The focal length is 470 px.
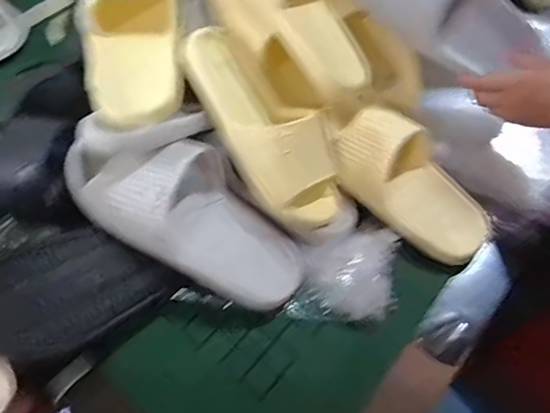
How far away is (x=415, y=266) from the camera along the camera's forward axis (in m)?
0.53

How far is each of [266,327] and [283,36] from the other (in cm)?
31.4

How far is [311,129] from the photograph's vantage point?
51.8cm

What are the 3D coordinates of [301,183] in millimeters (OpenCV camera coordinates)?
(30, -25, 515)

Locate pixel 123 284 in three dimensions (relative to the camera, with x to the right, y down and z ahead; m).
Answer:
(-0.162, 0.083, 0.520)

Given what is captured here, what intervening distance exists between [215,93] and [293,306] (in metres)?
0.25

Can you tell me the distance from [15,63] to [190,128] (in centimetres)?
39.2

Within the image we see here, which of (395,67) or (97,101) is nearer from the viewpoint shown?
(97,101)

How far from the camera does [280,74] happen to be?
550 mm

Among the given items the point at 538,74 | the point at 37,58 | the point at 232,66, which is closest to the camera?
the point at 538,74

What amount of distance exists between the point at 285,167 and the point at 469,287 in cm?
25.0

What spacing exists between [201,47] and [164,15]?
2.86 inches

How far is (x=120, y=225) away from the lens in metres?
0.48

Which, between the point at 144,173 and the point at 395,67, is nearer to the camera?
the point at 144,173

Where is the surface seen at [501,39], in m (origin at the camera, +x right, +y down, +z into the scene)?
(0.275, -0.203, 0.560)

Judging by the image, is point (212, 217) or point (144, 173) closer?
point (144, 173)

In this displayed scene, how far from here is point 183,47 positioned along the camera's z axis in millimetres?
522

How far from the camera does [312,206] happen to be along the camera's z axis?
56.1 centimetres

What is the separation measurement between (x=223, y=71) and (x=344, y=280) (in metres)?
0.27

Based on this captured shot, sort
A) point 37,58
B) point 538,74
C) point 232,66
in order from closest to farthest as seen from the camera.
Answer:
point 538,74 → point 232,66 → point 37,58

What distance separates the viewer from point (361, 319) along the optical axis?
20.28 inches

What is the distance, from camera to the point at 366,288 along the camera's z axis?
1.711ft

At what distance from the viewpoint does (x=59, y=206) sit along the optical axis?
52.1 centimetres
